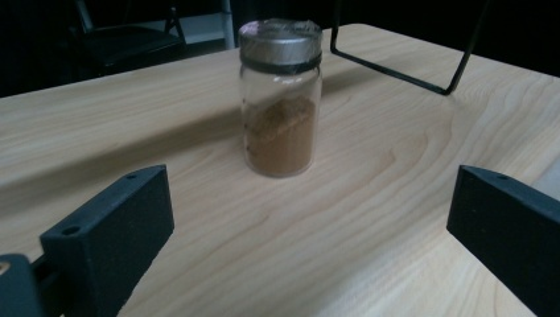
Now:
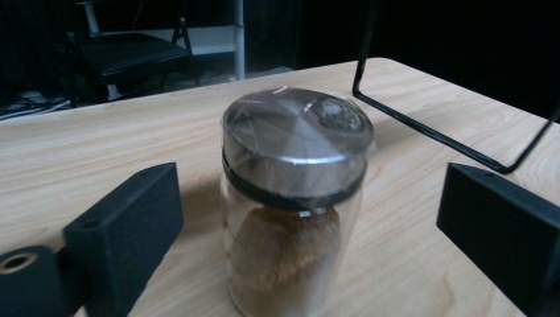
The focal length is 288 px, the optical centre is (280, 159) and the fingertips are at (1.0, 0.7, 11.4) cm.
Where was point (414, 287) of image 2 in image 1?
[369, 156]
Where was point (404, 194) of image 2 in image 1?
[368, 111]
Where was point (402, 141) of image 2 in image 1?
[369, 80]
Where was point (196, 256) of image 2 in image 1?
[222, 149]
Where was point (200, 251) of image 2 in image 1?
[224, 147]
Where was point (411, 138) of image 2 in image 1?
[376, 77]
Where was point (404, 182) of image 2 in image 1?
[368, 104]
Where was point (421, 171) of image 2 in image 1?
[382, 96]
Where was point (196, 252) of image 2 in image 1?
[222, 147]
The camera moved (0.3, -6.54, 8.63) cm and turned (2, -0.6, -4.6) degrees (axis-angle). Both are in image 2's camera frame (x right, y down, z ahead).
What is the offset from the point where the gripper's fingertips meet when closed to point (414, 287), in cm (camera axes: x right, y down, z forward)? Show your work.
Match in image 1: (369, 156)
Lens distortion: small
Corrected for the turn = (369, 156) rotated by (-2, 0.6, 4.6) degrees = (372, 173)
Parallax in y = 173 - 287 = -114 px
Pixels from centre = 173 - 159 = 14 px
Depth = (focal length × move down - pixels from centre × move ahead) / parallax = (288 × (-6.54) - 14 × 8.63) / (-114) = (-1883.52 - 120.82) / (-114) = -2004.34 / (-114) = 17.6 cm
Right of the camera = (x - centre x) × depth / focal length = (414 - 280) × 17.6 / 288 = 8.2 cm
Down from the camera = (y - centre y) × depth / focal length = (287 - 159) × 17.6 / 288 = 7.8 cm
Offset = (right, down, depth) - fingertips = (8.2, 7.8, 17.6) - (1.0, 0.7, 11.4) = (7.2, 7.1, 6.2) cm
Between the fingers? no
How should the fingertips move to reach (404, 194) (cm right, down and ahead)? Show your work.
Match in image 1: (368, 111)
Lens distortion: small
Corrected for the turn = (368, 111) rotated by (-2, 0.6, 4.6) degrees = (374, 128)
Parallax in y = 128 - 194 = -66 px
Pixels from centre = 128 - 159 = -31 px
Depth = (focal length × move down - pixels from centre × move ahead) / parallax = (288 × (-6.54) - (-31) × 8.63) / (-66) = (-1883.52 - (-267.53)) / (-66) = -1615.99 / (-66) = 24.5 cm
Right of the camera = (x - centre x) × depth / focal length = (404 - 280) × 24.5 / 288 = 10.5 cm
Down from the camera = (y - centre y) × depth / focal length = (194 - 159) × 24.5 / 288 = 3.0 cm
Offset = (right, down, depth) - fingertips = (10.5, 3.0, 24.5) - (1.0, 0.7, 11.4) = (9.5, 2.3, 13.1) cm
Between the fingers? no
